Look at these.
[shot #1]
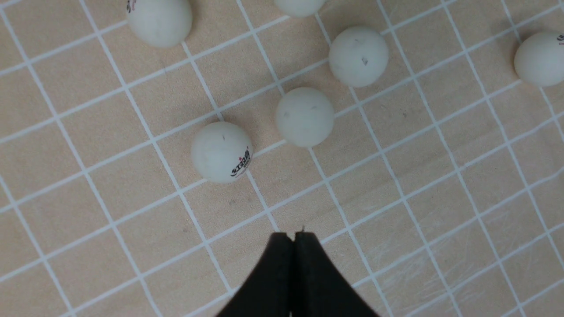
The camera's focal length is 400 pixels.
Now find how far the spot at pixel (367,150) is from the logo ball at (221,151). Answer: 4.5 inches.
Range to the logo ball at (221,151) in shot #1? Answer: 9.5 inches.
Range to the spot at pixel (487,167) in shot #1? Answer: 12.2 inches.
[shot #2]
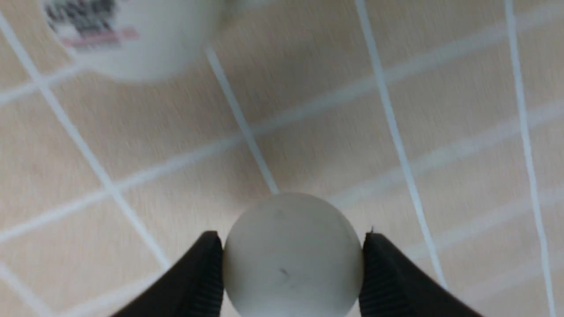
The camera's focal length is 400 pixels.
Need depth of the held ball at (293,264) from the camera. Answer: 3.7 inches.
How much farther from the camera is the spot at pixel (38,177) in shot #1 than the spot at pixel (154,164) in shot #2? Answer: 5.1 inches.
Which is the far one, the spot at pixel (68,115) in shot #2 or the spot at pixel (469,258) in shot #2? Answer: The spot at pixel (469,258) in shot #2.
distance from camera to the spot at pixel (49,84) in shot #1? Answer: 10.3 inches.
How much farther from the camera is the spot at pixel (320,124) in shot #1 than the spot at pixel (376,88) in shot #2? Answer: 4.7 inches.
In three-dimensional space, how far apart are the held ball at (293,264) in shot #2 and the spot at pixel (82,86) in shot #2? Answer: 3.1 inches.
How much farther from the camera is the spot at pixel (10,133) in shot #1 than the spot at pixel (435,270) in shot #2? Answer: 3.5 inches.
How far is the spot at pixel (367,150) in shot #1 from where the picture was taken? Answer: 11.6 inches.
